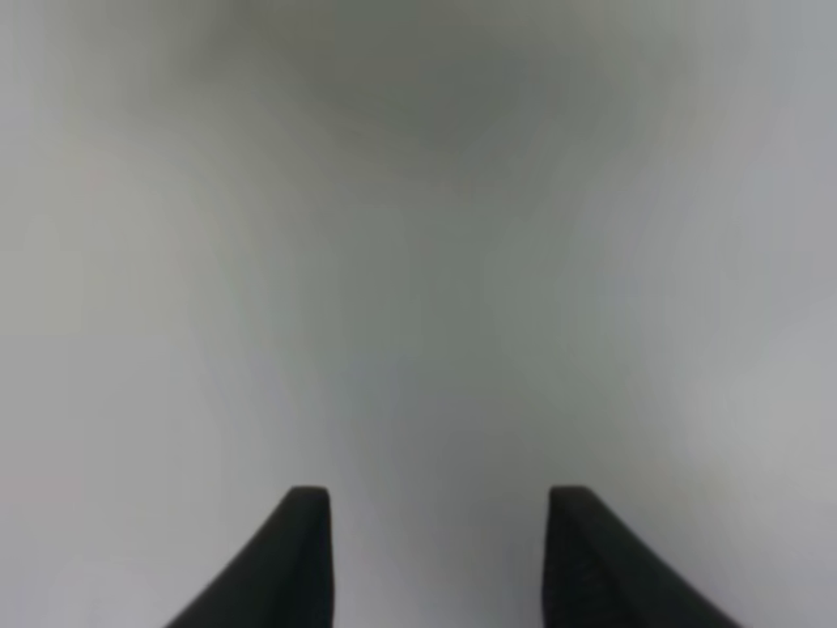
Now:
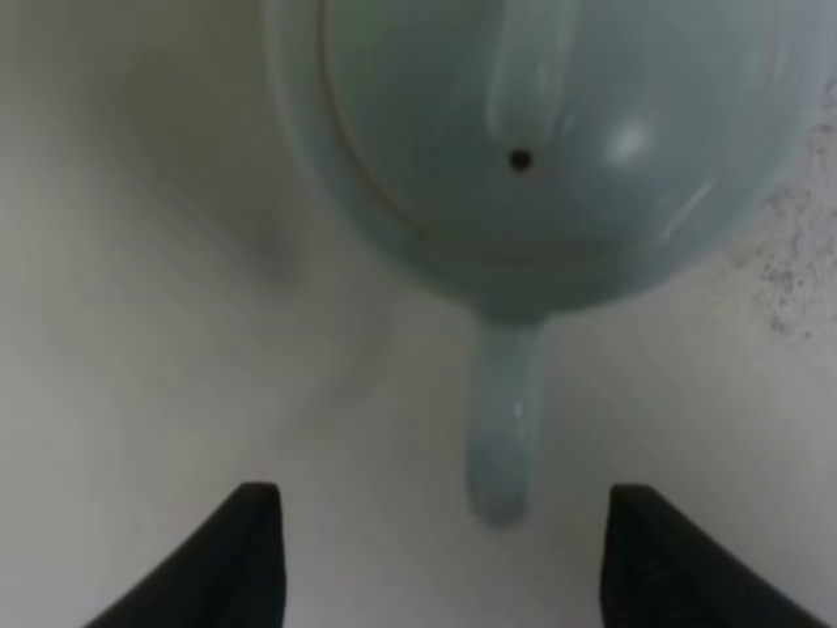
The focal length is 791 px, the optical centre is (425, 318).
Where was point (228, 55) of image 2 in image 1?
out of view
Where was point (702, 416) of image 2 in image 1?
[507, 93]
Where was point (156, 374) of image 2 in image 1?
[121, 33]
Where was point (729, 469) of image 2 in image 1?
[523, 139]
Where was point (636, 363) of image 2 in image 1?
[464, 45]
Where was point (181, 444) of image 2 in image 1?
[130, 93]
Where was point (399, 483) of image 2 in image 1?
[286, 139]
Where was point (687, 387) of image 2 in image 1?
[498, 68]
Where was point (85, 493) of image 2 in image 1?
[53, 132]
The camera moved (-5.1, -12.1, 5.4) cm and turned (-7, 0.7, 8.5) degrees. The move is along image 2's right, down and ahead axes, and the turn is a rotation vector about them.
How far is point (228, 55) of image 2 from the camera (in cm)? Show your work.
In image 1: out of view, so can't triangulate
Estimated depth ≈ 16.3 cm
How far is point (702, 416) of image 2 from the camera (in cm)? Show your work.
In image 1: (507, 93)
Lens distortion: small
With the camera's turn undone = (507, 93) rotated by (7, -0.7, -8.5) degrees = (458, -25)
Parallax in y = -25 - 416 = -441 px
Pixels from centre = -25 - 318 = -343 px
Depth = (focal length · move down - pixels from centre · move ahead) / parallax = (791 · (-12.1) - (-343) · 5.4) / (-441) = (-9571.1 - (-1852.2)) / (-441) = -7718.9 / (-441) = 17.5 cm
